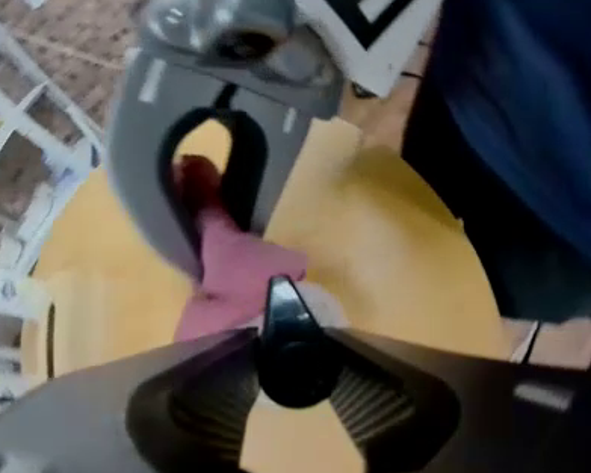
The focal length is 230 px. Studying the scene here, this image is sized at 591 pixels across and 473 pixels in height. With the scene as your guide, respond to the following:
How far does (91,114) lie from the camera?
0.926 metres

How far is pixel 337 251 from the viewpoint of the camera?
0.816ft

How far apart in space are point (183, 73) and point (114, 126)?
0.118ft

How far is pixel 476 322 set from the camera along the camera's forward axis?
187 mm

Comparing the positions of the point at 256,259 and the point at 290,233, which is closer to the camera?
the point at 256,259

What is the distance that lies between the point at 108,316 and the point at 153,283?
9.3 centimetres

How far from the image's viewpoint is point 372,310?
218 millimetres

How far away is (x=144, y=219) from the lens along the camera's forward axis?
93mm

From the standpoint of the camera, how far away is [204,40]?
0.059m

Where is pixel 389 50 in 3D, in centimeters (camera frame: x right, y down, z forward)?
(4.6, -8.7, 8.4)

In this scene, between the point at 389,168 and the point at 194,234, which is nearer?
the point at 194,234

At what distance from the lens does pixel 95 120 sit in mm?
968

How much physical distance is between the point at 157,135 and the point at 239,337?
0.089 meters

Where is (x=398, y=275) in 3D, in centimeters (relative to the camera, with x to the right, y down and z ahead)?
(10.5, 4.1, 22.4)

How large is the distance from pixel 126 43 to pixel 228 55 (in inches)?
58.61

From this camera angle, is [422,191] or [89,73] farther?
[89,73]

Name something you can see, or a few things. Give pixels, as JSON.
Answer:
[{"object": "soap dispenser", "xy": [290, 342]}]

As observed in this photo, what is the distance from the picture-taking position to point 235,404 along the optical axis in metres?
0.074
